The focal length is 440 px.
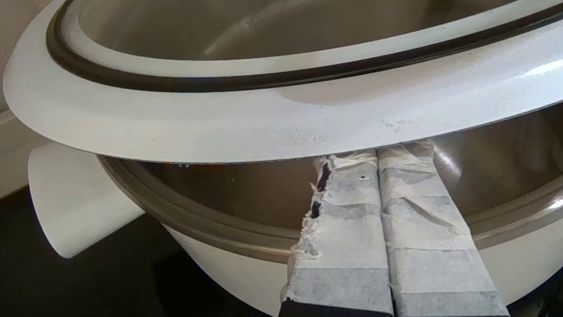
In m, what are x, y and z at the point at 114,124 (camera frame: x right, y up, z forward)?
(-0.051, 0.011, 0.144)

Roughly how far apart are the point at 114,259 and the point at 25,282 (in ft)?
0.211

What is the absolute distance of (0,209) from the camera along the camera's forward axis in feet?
1.256

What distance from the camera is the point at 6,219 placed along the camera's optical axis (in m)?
0.374

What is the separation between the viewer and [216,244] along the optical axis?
0.173 metres

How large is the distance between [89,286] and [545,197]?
28.3 cm

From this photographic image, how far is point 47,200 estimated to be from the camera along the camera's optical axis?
23.4 centimetres

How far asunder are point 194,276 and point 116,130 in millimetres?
174

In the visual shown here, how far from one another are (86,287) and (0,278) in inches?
2.83

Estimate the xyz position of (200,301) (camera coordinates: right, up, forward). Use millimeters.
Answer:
(-49, -88, 282)

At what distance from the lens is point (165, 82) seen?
0.149m

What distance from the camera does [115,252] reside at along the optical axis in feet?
1.063

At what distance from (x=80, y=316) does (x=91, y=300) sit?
0.036 ft

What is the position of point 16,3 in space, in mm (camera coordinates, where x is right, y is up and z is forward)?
(-206, 123, 366)

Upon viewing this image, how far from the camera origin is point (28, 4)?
369 millimetres

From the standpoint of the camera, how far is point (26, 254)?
1.129 ft

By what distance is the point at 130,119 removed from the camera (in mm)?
142
